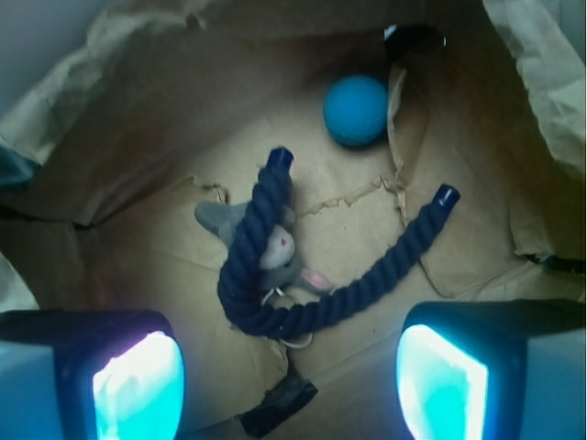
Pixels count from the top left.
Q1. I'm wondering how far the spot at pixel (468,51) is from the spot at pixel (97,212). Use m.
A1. 0.237 metres

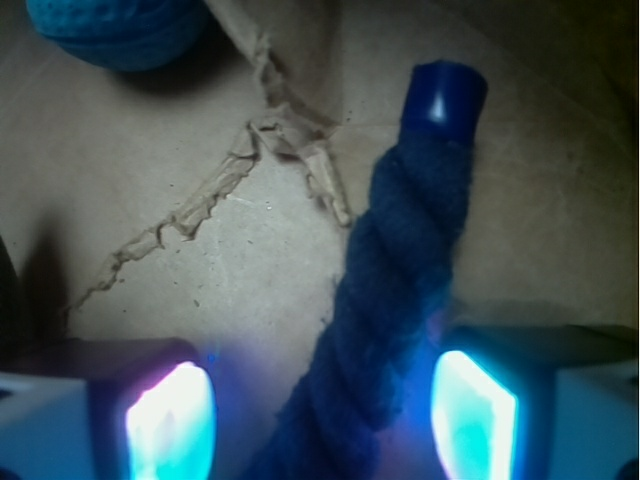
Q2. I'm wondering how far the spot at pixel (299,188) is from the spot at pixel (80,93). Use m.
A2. 0.064 metres

